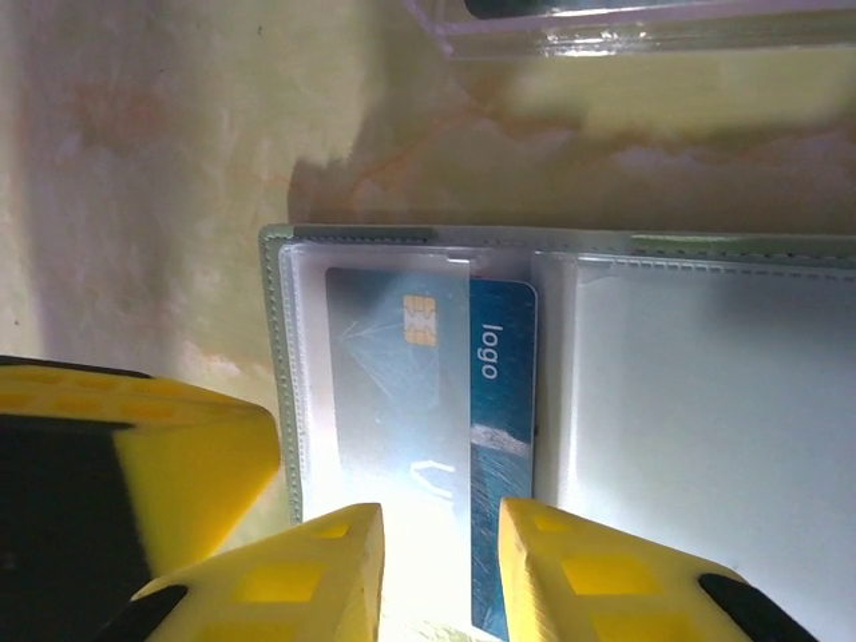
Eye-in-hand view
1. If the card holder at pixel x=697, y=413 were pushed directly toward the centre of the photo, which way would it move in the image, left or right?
left
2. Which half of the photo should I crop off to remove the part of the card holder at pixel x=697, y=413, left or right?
right
